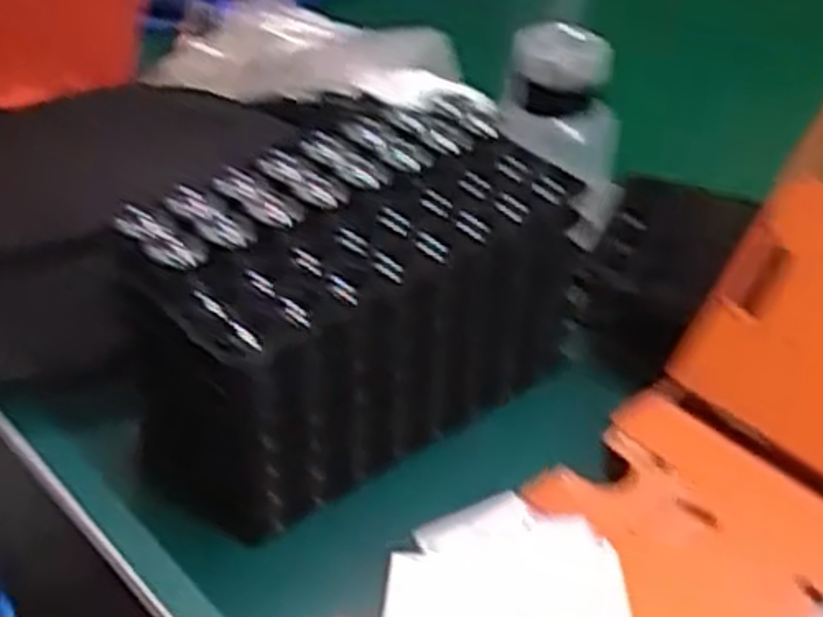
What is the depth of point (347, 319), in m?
0.456
